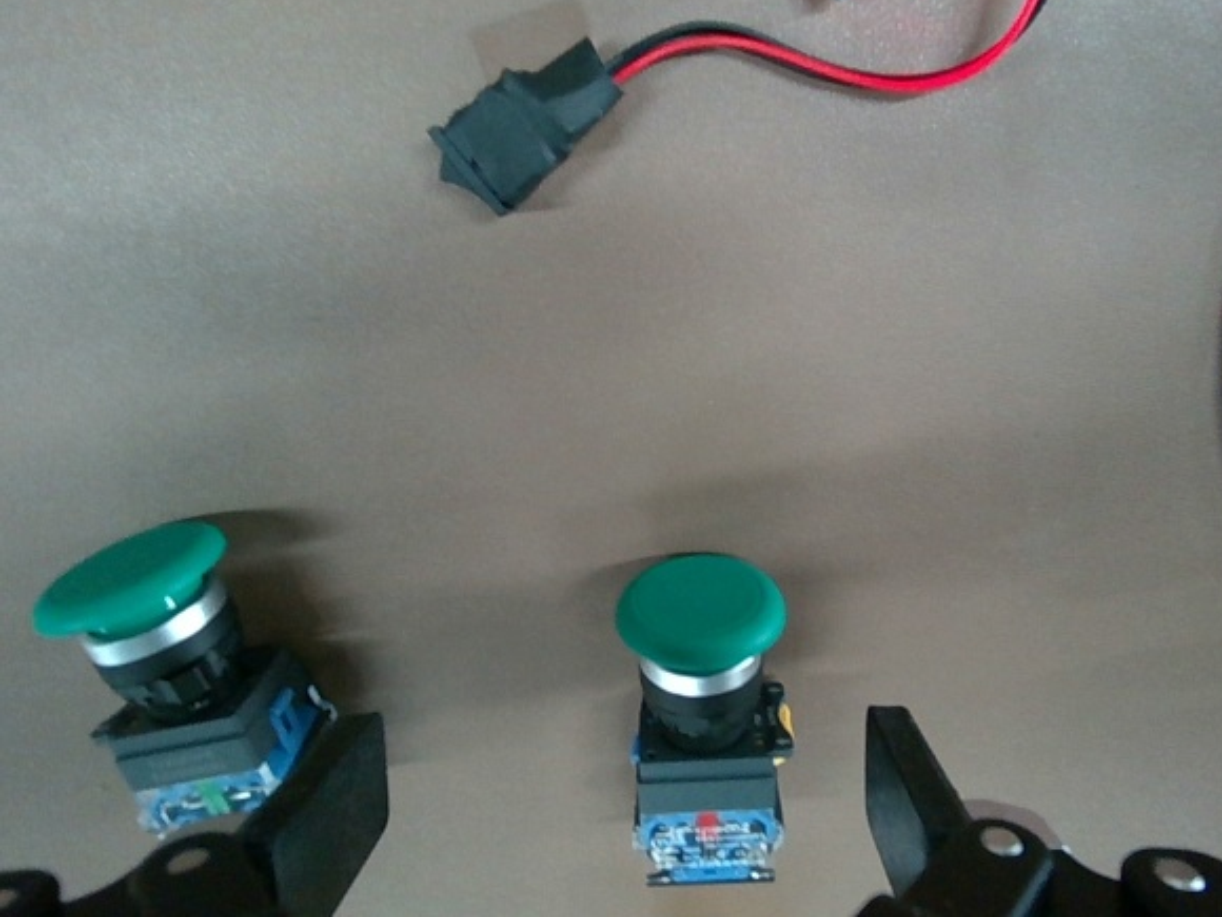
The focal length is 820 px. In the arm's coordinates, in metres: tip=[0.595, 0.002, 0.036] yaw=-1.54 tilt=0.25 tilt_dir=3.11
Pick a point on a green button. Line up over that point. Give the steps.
Green button: pixel (700, 612)
Spot straight below the gripper: (635, 671)
Error right in the picture ≈ 0.015 m
Error up in the picture ≈ 0.013 m
Picture right, in the arm's axes = (cos(yaw), sin(yaw)) = (cos(-1.54), sin(-1.54)) = (0.031, -1.000)
Picture up, in the arm's axes = (-sin(yaw), cos(yaw)) = (1.000, 0.031)
Move = error right × picture right + error up × picture up = 0.015 × (0.031, -1.000) + 0.013 × (1.000, 0.031) = (0.013, -0.015) m
Target = tip + move = (0.595, 0.002) + (0.013, -0.015) = (0.608, -0.013) m
Length of the move = √(0.013² + (-0.015)²) = 0.01985 m
Lined up already (within 0.02 m)? 0.01985 < 0.02, so yes
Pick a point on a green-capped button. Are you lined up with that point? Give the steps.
Green-capped button: pixel (133, 584)
Spot straight below the gripper: (635, 671)
Error right in the picture ≈ -0.108 m
Error up in the picture ≈ 0.023 m
Picture right, in the arm's axes = (cos(yaw), sin(yaw)) = (cos(-1.54), sin(-1.54)) = (0.031, -1.000)
Picture up, in the arm's axes = (-sin(yaw), cos(yaw)) = (1.000, 0.031)
Move = error right × picture right + error up × picture up = -0.108 × (0.031, -1.000) + 0.023 × (1.000, 0.031) = (0.020, 0.109) m
Target = tip + move = (0.595, 0.002) + (0.020, 0.109) = (0.615, 0.111) m
Length of the move = √(0.020² + 0.109²) = 0.111 m
Lined up (within 0.02 m)? 0.111 ≥ 0.02, so no
